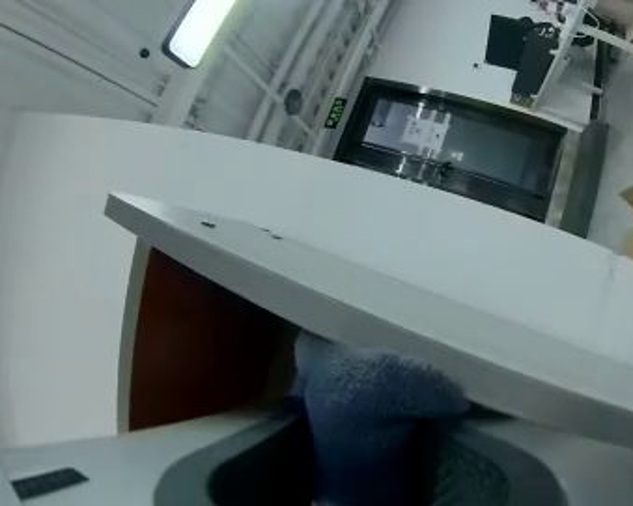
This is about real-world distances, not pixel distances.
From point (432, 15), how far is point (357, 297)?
4.337 meters

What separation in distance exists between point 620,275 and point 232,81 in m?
2.329

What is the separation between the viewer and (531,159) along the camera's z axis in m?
2.366

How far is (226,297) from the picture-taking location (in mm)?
158

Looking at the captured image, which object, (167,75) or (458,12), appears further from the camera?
(458,12)

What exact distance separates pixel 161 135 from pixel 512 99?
11.323ft

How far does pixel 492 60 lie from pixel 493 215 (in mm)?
3113

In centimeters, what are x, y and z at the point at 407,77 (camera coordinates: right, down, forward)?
(101.7, -211.0, 294.0)

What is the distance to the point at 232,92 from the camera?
1.937 m

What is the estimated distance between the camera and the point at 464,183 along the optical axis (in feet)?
8.715

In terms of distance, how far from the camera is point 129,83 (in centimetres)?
137.1

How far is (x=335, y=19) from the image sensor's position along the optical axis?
98.07 inches

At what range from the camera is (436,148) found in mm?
2803

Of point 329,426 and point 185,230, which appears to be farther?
point 185,230

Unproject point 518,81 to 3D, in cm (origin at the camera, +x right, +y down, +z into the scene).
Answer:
(189.1, -172.6, 207.7)

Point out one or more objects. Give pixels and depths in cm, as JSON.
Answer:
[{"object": "cloth", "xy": [370, 428], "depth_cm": 6.8}, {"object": "top board", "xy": [523, 316], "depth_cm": 16.6}]

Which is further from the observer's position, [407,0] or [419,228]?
[407,0]

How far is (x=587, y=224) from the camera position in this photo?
181.1 centimetres
